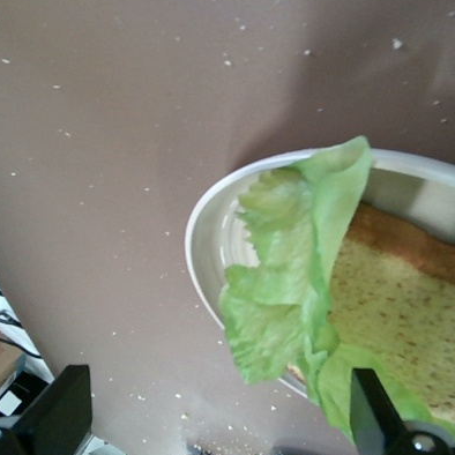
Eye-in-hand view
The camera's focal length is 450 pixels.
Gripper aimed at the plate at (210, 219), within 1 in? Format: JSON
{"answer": false}
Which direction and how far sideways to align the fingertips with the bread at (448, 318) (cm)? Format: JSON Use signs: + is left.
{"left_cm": -8.6}
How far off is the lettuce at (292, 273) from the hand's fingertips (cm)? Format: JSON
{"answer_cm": 4.7}
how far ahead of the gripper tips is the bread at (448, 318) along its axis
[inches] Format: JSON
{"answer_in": 0.4}
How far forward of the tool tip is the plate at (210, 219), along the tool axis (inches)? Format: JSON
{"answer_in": 1.9}
